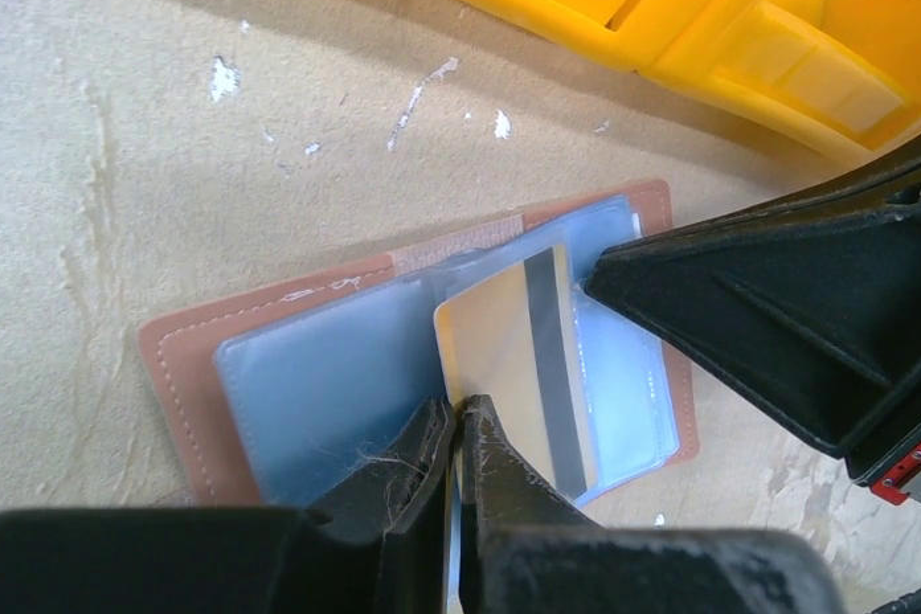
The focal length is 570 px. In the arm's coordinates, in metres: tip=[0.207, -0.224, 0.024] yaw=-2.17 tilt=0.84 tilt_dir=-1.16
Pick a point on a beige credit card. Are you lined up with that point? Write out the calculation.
Beige credit card: at (507, 320)
Going straight down, the gripper lands at: (434, 395)
Error right in the image ~ 0.021 m
Error up in the image ~ 0.020 m
Image right, in the arm's axes = (cos(yaw), sin(yaw)) = (cos(-2.17), sin(-2.17)) = (-0.564, -0.826)
Image up, in the arm's axes = (-sin(yaw), cos(yaw)) = (0.826, -0.564)
Move = error right * image right + error up * image up = 0.021 * (-0.564, -0.826) + 0.020 * (0.826, -0.564) = (0.005, -0.029) m
Target = tip + move = (0.207, -0.224) + (0.005, -0.029) = (0.212, -0.253) m
Distance to move = sqrt(0.005**2 + (-0.029)**2) = 0.029 m
Lined up (within 0.02 m)? 0.029 >= 0.02, so no
